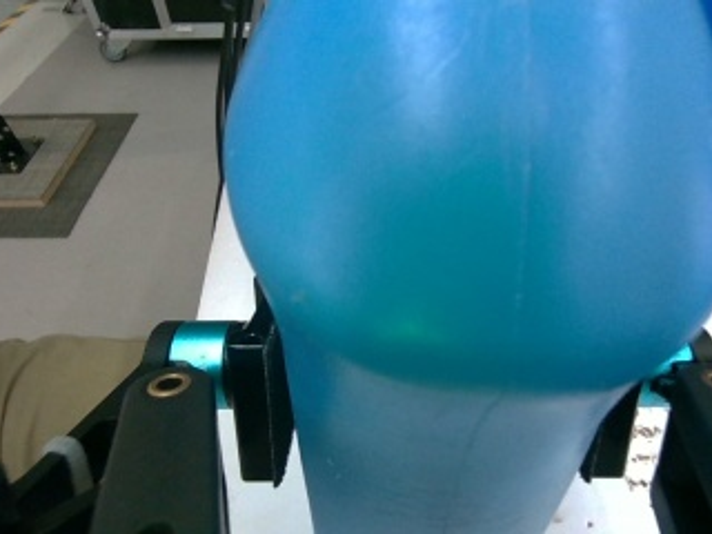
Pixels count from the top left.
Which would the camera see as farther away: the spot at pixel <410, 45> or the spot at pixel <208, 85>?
the spot at pixel <208, 85>
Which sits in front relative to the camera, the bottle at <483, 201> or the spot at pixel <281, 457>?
the bottle at <483, 201>
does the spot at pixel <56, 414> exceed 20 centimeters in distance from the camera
yes
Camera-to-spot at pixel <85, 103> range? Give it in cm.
approximately 196.5 centimeters
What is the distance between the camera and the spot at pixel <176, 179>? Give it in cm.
approximately 162.8 centimeters
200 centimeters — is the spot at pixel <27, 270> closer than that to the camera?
yes
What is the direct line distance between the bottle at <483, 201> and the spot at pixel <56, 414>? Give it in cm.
approximately 44.2 centimeters
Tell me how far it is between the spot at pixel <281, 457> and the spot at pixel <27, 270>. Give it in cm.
approximately 156.4 centimeters
